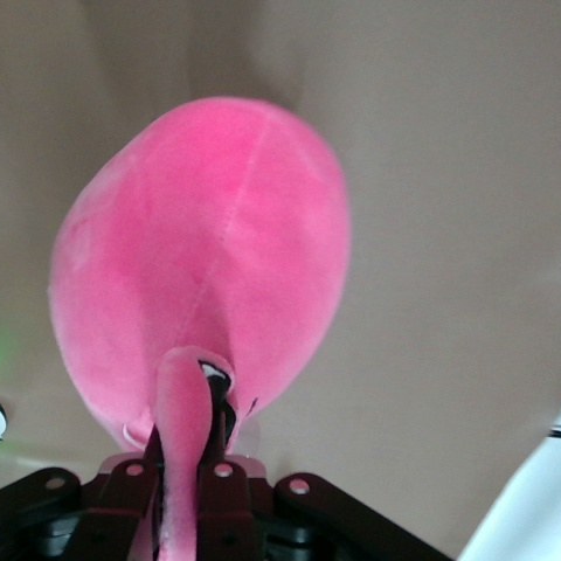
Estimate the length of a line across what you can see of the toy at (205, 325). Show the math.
True size: about 12.7 cm
Edges: (56, 239), (293, 377)
Size in the image = sqrt((293 - 56)^2 + (377 - 239)^2) = 274 px
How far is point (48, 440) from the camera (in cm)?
87.9
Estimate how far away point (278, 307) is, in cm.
19.8
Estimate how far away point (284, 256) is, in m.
0.205
